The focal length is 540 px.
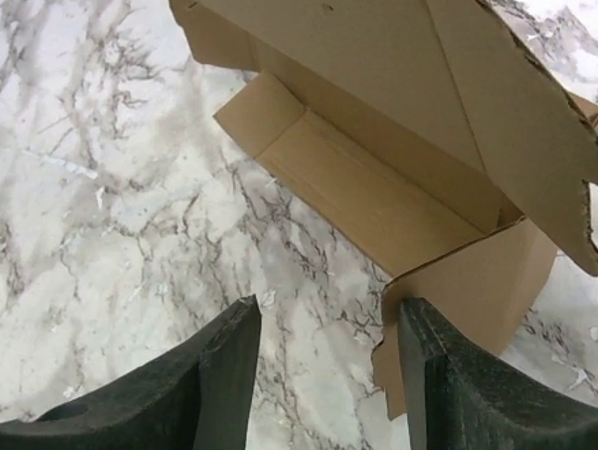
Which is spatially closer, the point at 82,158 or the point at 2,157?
the point at 82,158

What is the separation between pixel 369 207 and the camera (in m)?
0.283

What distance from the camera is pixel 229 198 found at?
12.84 inches

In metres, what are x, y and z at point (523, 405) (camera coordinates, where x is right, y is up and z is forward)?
(0.031, -0.025, 0.071)

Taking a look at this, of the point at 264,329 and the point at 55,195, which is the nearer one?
the point at 264,329

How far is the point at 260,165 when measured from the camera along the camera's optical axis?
1.075ft

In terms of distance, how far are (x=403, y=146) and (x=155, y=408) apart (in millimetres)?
212

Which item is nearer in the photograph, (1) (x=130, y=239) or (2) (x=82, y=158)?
(1) (x=130, y=239)

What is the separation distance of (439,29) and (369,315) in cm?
17.3

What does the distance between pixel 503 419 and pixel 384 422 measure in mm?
179

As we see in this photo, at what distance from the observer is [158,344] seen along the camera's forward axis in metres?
0.294

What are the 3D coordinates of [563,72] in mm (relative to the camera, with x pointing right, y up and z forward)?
(144, 83, 282)

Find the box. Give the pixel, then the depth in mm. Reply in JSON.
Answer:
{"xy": [364, 89], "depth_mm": 175}

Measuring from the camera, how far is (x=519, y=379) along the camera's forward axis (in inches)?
3.31

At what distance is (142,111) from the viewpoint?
0.399 m

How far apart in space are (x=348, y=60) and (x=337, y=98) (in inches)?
5.04

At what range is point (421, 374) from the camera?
0.110 m

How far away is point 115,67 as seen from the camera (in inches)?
17.30
